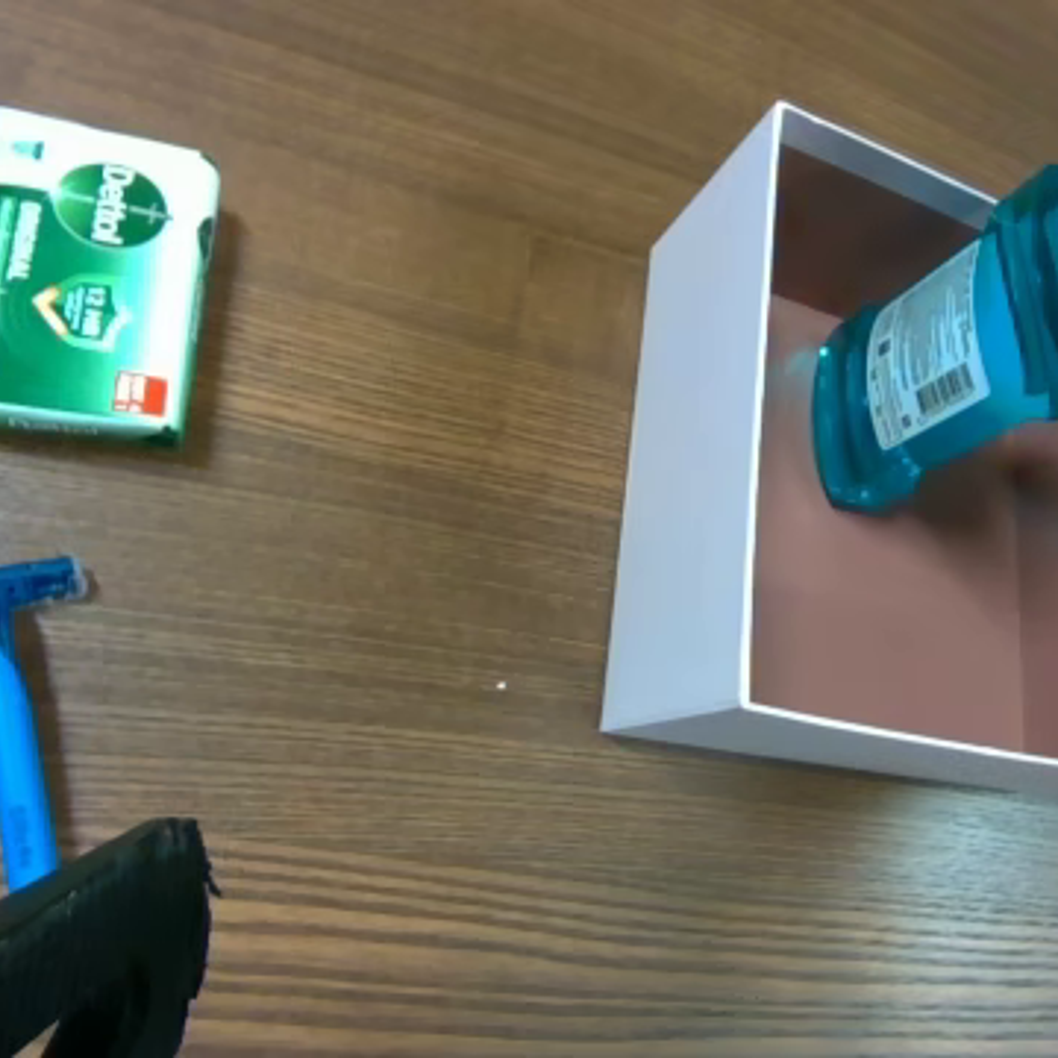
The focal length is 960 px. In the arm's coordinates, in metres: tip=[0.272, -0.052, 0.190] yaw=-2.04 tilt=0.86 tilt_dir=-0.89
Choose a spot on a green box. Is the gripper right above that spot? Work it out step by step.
Green box: pixel (69, 348)
Spot straight below the gripper: (355, 842)
Offset right in the image ≈ -0.090 m
Offset up in the image ≈ 0.122 m
Image right, in the arm's axes = (cos(yaw), sin(yaw)) = (cos(-2.04), sin(-2.04)) = (-0.452, -0.892)
Image up, in the arm's axes = (-sin(yaw), cos(yaw)) = (0.892, -0.452)
Move = offset right · image right + offset up · image up = -0.090 · (-0.452, -0.892) + 0.122 · (0.892, -0.452) = (0.150, 0.025) m
New position = tip + move = (0.272, -0.052) + (0.150, 0.025) = (0.422, -0.027) m
Distance to move = √(0.150² + 0.025²) = 0.152 m
Lined up (within 0.02 m)? 0.152 ≥ 0.02, so no
